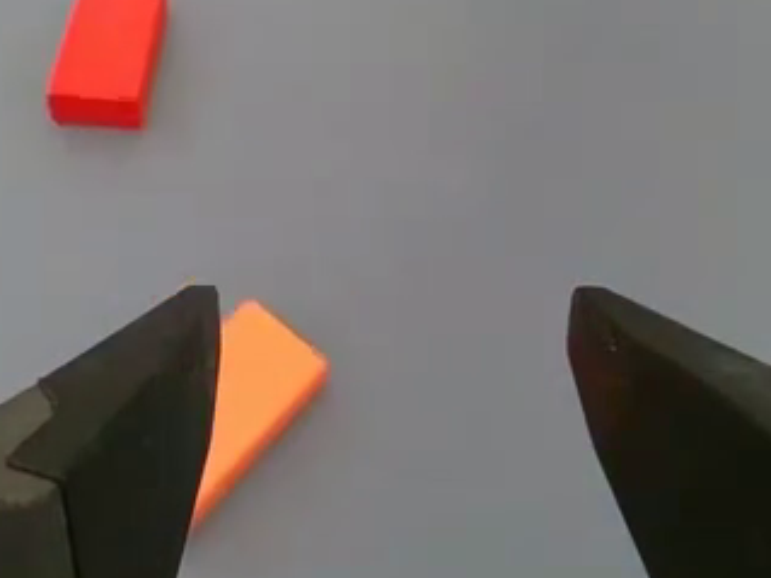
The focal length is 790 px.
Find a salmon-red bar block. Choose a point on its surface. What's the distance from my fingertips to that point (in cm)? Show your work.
Where the fingertips would meet: pixel (390, 333), depth ≈ 11.0 cm
Salmon-red bar block: pixel (109, 51), depth ≈ 27.0 cm
Ahead = object depth − fingertip depth = 27.0 − 11.0 = 16.0 cm
Right of the fingertips ≈ -8.2 cm
Down from the fingertips ≈ -6.9 cm
Distance = √(ahead² + right² + down²) = √(16.0² + (-8.2)² + (-6.9)²) = 19.3 cm
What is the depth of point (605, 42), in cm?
31.4
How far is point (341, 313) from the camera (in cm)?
23.3
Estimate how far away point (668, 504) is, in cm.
8.1
